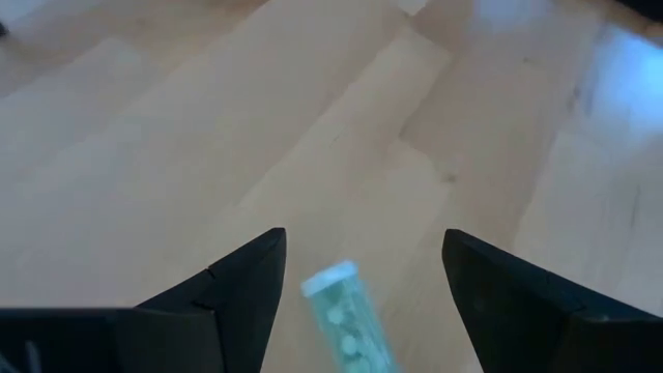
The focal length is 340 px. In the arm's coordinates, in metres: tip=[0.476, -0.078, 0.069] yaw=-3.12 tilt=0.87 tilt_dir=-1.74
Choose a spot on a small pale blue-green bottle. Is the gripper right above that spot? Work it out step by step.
Small pale blue-green bottle: at (335, 291)
Going straight down, the gripper lands at: (328, 289)
Gap right in the picture ≈ 0.004 m
Gap up in the picture ≈ -0.001 m
Picture right, in the arm's axes = (cos(yaw), sin(yaw)) = (cos(-3.12), sin(-3.12)) = (-1.000, -0.022)
Picture up, in the arm's axes = (-sin(yaw), cos(yaw)) = (0.022, -1.000)
Move = gap right × picture right + gap up × picture up = 0.004 × (-1.000, -0.022) + (-0.001) × (0.022, -1.000) = (-0.004, 0.001) m
Target = tip + move = (0.476, -0.078) + (-0.004, 0.001) = (0.472, -0.077) m
Distance to move = √((-0.004)² + 0.001²) = 0.004 m
Lined up (within 0.02 m)? 0.004 < 0.02, so yes
